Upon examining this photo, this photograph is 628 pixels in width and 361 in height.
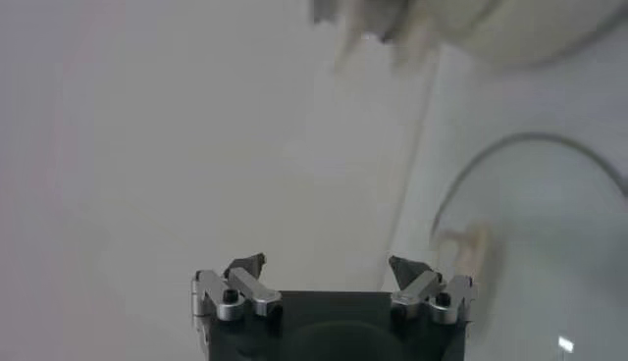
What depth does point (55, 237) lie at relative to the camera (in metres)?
0.591

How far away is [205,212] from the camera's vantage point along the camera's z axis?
1.937ft

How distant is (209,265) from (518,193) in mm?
514

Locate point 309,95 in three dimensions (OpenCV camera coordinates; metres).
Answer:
(-0.010, -0.152, 0.567)

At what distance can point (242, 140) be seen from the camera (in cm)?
57.6

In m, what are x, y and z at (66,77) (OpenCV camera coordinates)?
(-0.428, -0.180, 0.549)

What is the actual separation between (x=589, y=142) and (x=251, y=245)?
506 mm

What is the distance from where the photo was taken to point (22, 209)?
1.914 feet

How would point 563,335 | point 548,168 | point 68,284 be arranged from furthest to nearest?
1. point 68,284
2. point 548,168
3. point 563,335

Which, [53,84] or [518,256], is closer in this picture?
[518,256]

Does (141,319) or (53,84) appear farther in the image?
(141,319)

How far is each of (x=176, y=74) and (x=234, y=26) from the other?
0.129 metres

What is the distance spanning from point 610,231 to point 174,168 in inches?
22.99

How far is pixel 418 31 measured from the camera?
9.84 inches

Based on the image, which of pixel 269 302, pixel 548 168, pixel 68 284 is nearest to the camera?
pixel 269 302

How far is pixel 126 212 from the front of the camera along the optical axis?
58.9 centimetres

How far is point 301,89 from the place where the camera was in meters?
0.565

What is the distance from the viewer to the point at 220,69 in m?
0.558

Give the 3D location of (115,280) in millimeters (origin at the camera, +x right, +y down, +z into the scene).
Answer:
(-378, 185, 604)

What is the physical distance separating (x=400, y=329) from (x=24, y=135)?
708 mm

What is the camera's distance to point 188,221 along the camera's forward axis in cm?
59.2

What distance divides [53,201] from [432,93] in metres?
0.703

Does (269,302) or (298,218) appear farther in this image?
(298,218)
